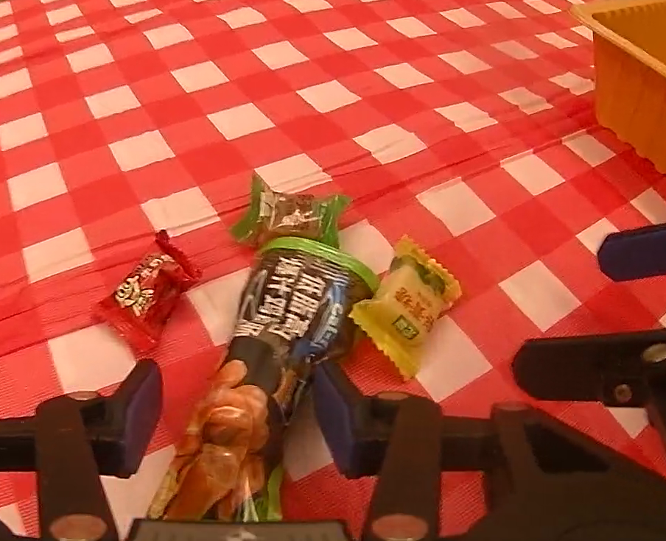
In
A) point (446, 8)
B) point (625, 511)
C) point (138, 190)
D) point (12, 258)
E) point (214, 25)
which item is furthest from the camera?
point (446, 8)

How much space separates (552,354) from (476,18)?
0.331m

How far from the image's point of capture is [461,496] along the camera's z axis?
0.157 metres

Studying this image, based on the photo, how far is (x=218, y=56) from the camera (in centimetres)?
31.7

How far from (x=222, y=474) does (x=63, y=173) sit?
0.563 ft

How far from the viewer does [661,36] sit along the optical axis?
331mm

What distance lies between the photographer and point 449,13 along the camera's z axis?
0.389 metres

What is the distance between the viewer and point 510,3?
422 millimetres

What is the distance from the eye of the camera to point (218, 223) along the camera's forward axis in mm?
221

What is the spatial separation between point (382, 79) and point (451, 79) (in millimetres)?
45

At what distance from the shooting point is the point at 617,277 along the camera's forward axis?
7.53 inches

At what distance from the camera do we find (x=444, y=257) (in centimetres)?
22.1

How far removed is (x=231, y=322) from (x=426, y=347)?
0.227 feet

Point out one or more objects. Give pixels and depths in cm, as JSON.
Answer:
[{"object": "long dark snack bar", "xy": [292, 318], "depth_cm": 17.2}, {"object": "yellow candy", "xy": [406, 307], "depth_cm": 18.7}, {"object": "red candy", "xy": [148, 292], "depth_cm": 17.9}, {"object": "green candy", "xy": [292, 215], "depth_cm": 21.1}]

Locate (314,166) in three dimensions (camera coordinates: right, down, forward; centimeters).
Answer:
(-0.8, -4.8, 25.0)

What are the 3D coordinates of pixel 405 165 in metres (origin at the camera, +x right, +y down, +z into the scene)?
(0.035, -0.049, 0.255)

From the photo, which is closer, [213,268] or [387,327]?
[387,327]

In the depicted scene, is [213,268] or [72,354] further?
[213,268]
